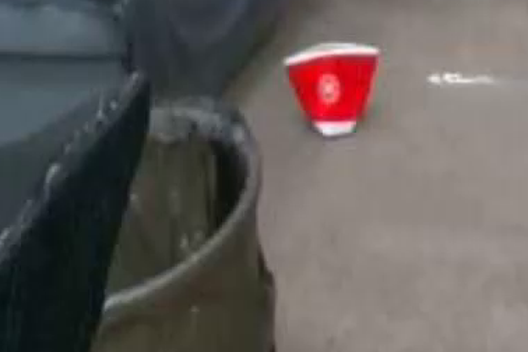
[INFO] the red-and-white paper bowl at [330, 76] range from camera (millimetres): 1110
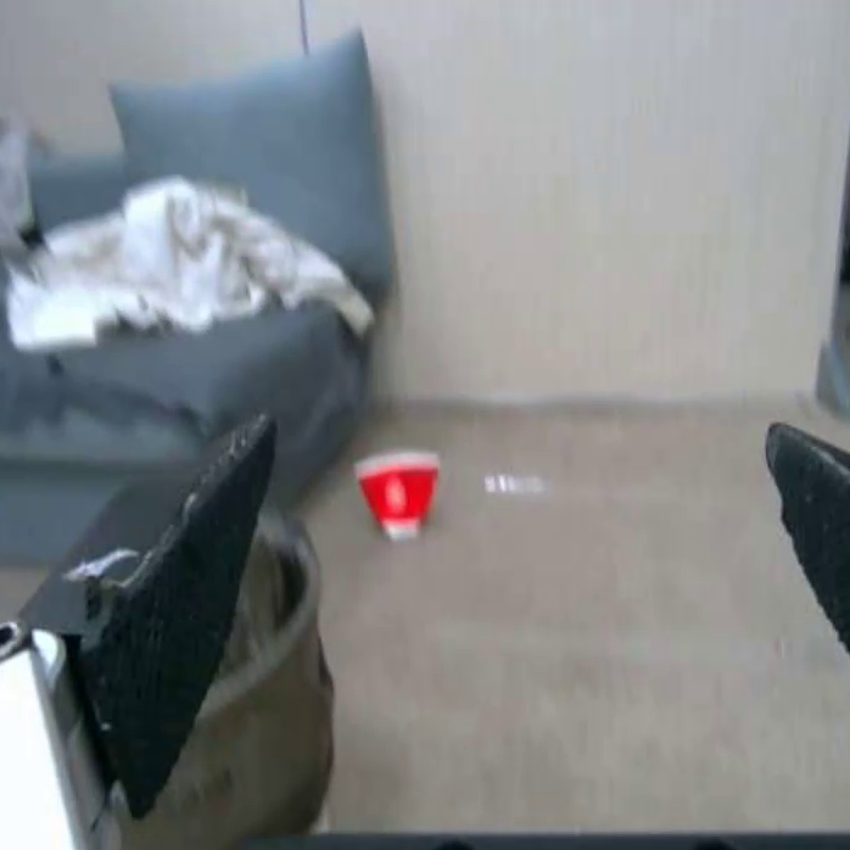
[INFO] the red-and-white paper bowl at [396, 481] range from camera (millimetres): 1087
